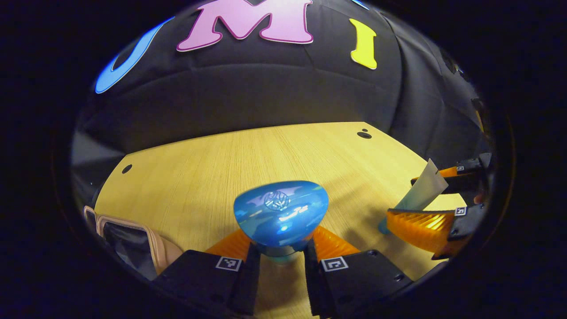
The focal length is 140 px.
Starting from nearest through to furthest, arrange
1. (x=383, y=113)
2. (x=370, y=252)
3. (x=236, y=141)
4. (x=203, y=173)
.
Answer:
(x=370, y=252)
(x=203, y=173)
(x=236, y=141)
(x=383, y=113)

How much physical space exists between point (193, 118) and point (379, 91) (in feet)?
2.307

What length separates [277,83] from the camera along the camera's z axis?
34.1 centimetres

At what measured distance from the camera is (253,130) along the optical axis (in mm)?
427

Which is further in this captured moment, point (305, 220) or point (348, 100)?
point (348, 100)

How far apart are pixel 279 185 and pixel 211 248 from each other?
0.080m

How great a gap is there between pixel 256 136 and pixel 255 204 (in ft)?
1.144

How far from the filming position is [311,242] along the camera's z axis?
0.102 metres

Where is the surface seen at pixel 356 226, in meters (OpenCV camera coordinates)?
(0.104, 0.109, 0.176)

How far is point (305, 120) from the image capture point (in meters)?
0.470

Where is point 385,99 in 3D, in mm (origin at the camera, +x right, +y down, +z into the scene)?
(453, -329, 479)

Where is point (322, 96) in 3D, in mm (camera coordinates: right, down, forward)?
(114, -238, 401)

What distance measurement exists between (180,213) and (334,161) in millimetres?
327

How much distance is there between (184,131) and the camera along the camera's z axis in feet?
1.173

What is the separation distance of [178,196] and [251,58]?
0.389 m

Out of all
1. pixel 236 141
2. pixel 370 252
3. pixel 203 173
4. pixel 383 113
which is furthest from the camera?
pixel 383 113

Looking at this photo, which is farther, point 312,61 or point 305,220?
point 312,61

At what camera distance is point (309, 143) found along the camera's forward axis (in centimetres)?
37.0

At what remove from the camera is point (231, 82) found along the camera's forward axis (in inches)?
11.76

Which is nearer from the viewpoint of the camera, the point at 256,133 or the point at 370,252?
the point at 370,252

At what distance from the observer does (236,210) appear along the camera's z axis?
0.248 feet

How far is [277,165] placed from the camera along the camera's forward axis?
0.973ft

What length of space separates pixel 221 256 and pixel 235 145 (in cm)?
32.6
